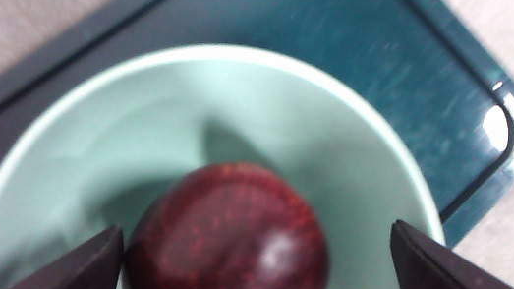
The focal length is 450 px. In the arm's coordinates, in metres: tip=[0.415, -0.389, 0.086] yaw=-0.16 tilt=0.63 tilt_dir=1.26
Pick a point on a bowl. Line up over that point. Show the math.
Bowl: at (350, 147)
Where the gripper would land: (262, 235)
Error right in the picture: about 0.028 m
Error up in the picture: about 0.027 m
Picture right, in the arm's axes = (cos(yaw), sin(yaw)) = (cos(-0.16), sin(-0.16)) = (0.987, -0.159)
Picture up, in the arm's axes = (-sin(yaw), cos(yaw)) = (0.159, 0.987)
Move = error right * picture right + error up * picture up = 0.028 * (0.987, -0.159) + 0.027 * (0.159, 0.987) = (0.032, 0.022) m
New position = tip + move = (0.415, -0.389) + (0.032, 0.022) = (0.447, -0.367) m
Length of the move = sqrt(0.032^2 + 0.022^2) = 0.039 m
Lined up before moving (within 0.02 m)? 0.039 >= 0.02, so no
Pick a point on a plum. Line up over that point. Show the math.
Plum: at (225, 261)
Where the gripper would land: (262, 235)
Error right in the picture: about -0.010 m
Error up in the picture: about -0.007 m
Picture right, in the arm's axes = (cos(yaw), sin(yaw)) = (cos(-0.16), sin(-0.16)) = (0.987, -0.159)
Picture up, in the arm's axes = (-sin(yaw), cos(yaw)) = (0.159, 0.987)
Move = error right * picture right + error up * picture up = -0.010 * (0.987, -0.159) + (-0.007) * (0.159, 0.987) = (-0.011, -0.005) m
New position = tip + move = (0.415, -0.389) + (-0.011, -0.005) = (0.404, -0.394) m
Length of the move = sqrt((-0.011)^2 + (-0.005)^2) = 0.012 m
Lined up before moving (within 0.02 m)? 0.012 < 0.02, so yes
